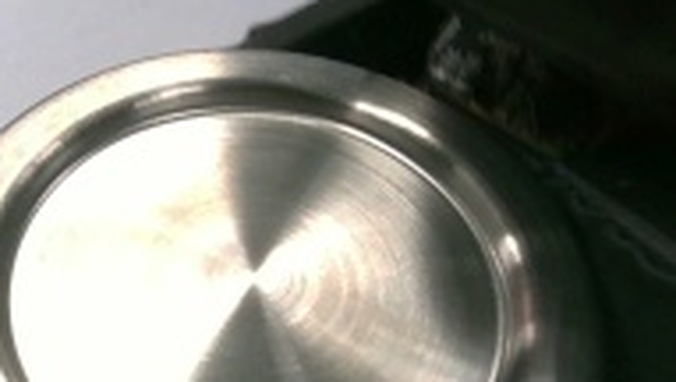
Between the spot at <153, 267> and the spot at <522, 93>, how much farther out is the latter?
approximately 4.2 centimetres
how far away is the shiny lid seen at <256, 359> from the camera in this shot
approximately 7.9 centimetres
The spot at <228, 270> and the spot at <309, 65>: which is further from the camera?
the spot at <309, 65>
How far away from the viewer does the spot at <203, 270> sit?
approximately 8.5 centimetres
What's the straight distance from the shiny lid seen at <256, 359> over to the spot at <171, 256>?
approximately 1.6 centimetres
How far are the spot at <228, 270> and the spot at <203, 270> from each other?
approximately 0.3 centimetres
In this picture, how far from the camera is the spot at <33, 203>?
approximately 8.6 centimetres
